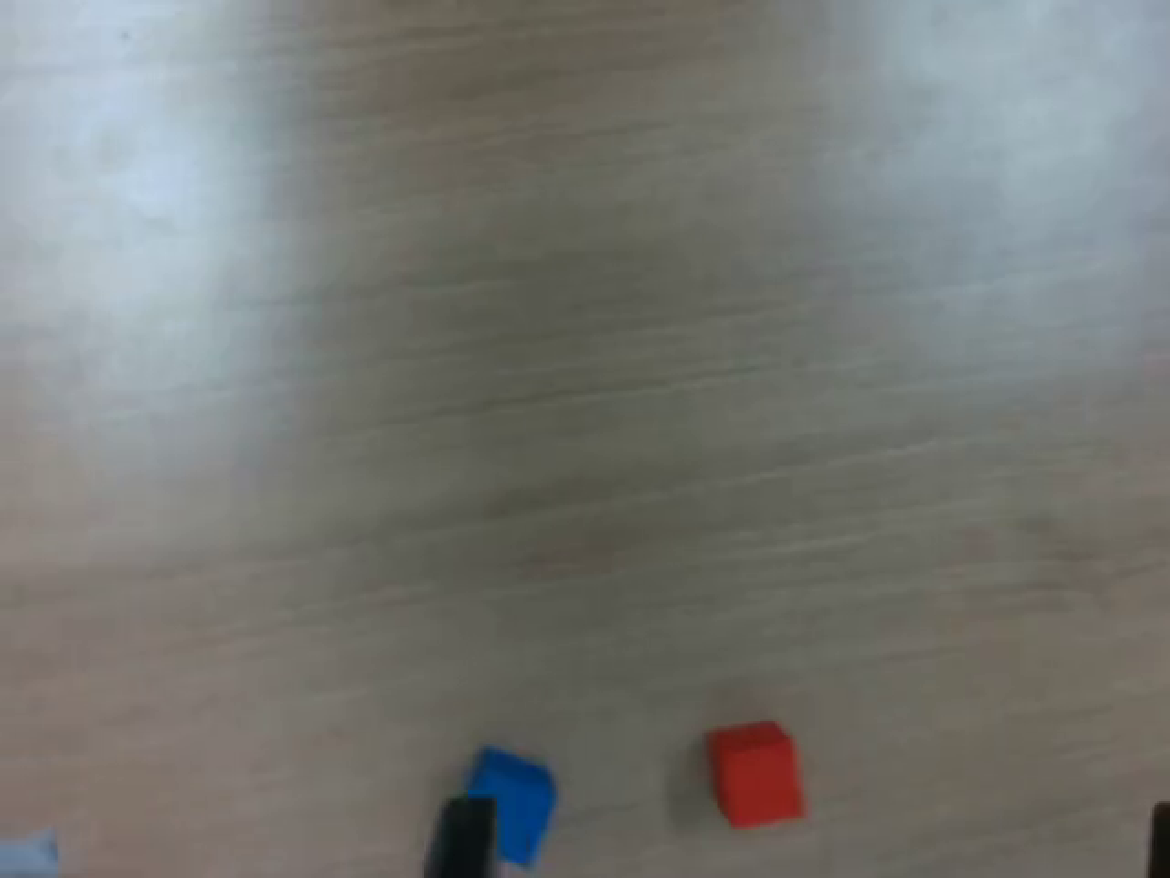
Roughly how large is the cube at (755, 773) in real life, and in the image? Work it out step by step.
Physical size ≈ 3.2 cm
Endpoints: (748, 725), (764, 823)
Apparent size = √((764 − 748)² + (823 − 725)²) = 99 px
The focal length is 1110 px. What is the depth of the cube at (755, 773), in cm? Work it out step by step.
Distance = focal length × physical size / apparent size = 1110 × 3.2 / 99 = 35.9 cm
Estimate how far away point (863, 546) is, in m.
0.403
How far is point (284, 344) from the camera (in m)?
0.374
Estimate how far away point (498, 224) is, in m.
0.382
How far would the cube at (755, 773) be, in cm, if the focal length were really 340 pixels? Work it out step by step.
Distance = focal length × physical size / apparent size = 340 × 3.2 / 99 = 11.0 cm
